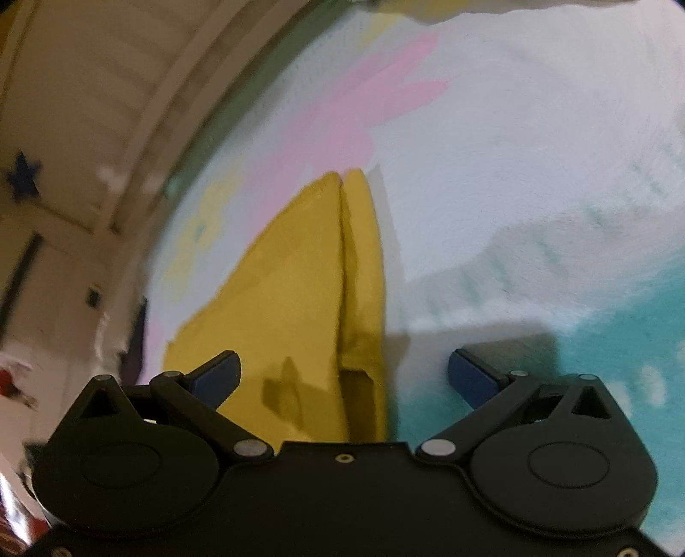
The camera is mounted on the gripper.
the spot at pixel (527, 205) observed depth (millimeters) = 123
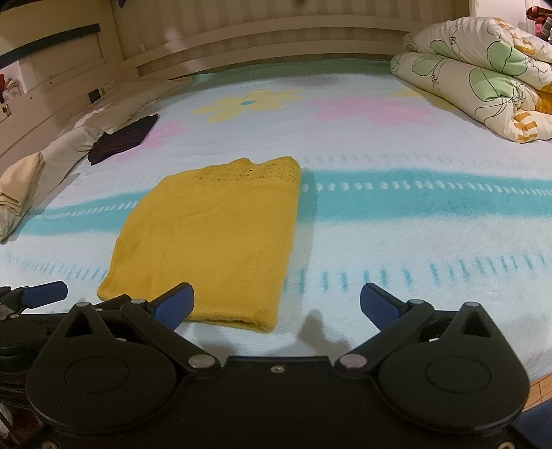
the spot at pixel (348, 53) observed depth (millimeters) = 947
